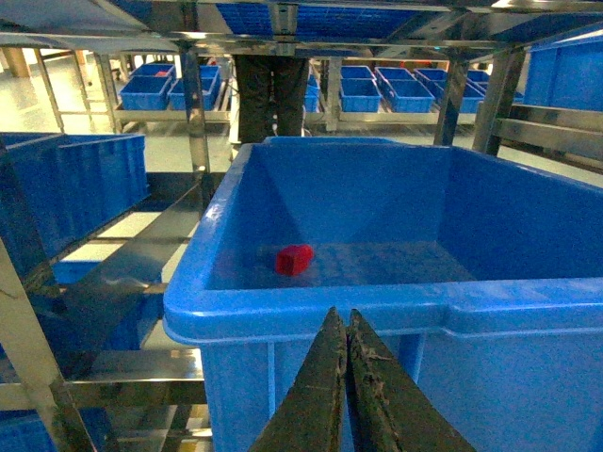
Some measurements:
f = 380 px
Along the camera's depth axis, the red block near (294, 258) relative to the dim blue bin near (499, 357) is farther.
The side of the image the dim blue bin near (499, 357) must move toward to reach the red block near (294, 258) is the left.
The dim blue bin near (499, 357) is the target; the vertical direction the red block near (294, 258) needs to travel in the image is down.
